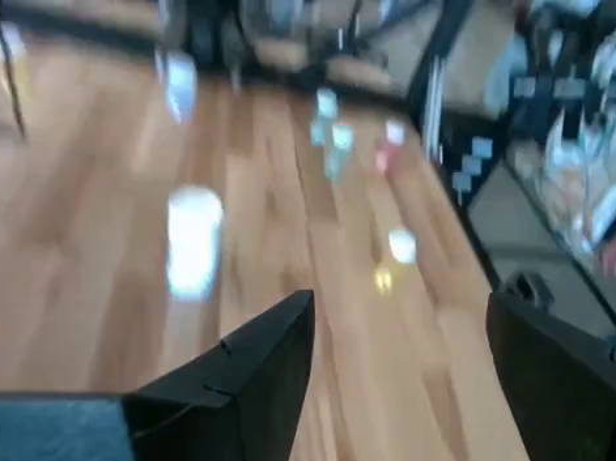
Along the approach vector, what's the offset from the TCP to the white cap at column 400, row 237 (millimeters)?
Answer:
The white cap at column 400, row 237 is 310 mm ahead.
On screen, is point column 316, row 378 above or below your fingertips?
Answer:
In the picture, point column 316, row 378 is below the fingertips.
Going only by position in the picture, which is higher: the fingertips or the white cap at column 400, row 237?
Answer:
The white cap at column 400, row 237 is higher in the picture.
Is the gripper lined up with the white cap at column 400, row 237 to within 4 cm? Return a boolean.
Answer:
false
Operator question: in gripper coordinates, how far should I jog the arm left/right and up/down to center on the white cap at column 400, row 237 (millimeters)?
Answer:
Shift 20 mm right and 90 mm down.
